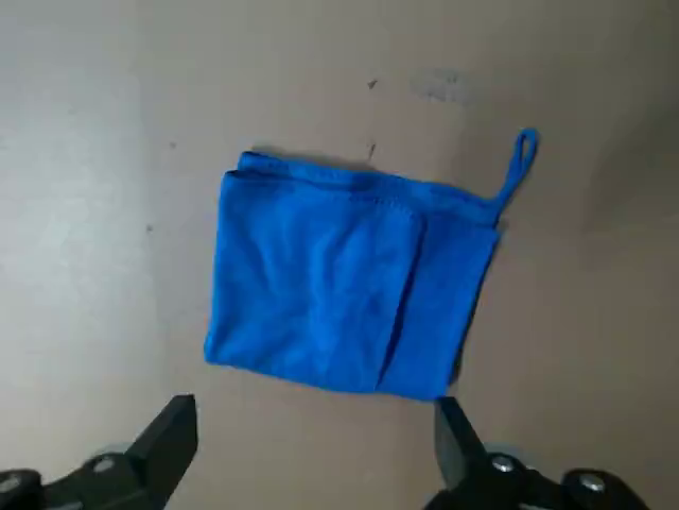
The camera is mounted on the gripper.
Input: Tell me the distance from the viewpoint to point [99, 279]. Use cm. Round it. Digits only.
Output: 27
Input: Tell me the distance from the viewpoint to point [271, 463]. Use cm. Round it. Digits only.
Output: 33
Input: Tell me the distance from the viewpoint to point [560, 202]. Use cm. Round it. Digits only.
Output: 25
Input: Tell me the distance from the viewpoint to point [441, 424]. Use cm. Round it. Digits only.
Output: 13
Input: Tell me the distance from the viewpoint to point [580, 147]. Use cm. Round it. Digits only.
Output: 24
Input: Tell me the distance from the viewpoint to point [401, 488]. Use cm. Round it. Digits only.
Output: 33
